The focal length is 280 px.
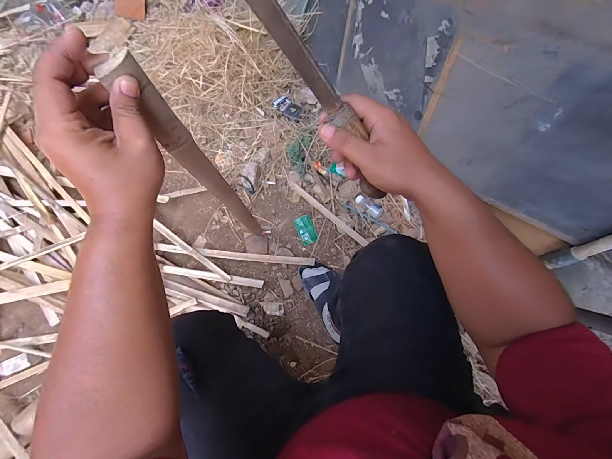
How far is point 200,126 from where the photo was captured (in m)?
1.071

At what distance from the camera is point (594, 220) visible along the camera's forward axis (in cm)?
63.8

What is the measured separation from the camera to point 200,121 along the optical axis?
3.521 ft

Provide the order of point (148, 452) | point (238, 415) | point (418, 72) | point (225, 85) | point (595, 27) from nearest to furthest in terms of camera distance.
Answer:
point (148, 452)
point (238, 415)
point (595, 27)
point (418, 72)
point (225, 85)

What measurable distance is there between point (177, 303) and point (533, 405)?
0.822m

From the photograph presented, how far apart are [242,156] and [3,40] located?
1.244 m

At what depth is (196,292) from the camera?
82.7 cm

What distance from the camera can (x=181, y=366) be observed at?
14.98 inches

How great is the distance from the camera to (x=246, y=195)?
38.93 inches

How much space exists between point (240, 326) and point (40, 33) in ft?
5.241

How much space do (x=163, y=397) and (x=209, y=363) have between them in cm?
15.8

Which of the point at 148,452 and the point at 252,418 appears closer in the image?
the point at 148,452

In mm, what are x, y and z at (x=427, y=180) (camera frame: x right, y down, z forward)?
(122, -50, 281)

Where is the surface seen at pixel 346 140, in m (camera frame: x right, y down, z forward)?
(0.040, -0.089, 0.280)

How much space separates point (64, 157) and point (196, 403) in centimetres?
33.0

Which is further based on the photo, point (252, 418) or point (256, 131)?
point (256, 131)

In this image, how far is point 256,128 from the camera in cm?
105.9

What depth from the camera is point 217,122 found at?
107.6 centimetres

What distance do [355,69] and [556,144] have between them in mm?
609

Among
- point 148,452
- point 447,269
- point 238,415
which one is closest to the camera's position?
point 148,452

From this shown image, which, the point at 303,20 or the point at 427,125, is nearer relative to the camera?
the point at 427,125

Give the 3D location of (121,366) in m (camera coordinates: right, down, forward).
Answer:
(-0.149, 0.111, 0.226)

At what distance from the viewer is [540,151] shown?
603 millimetres
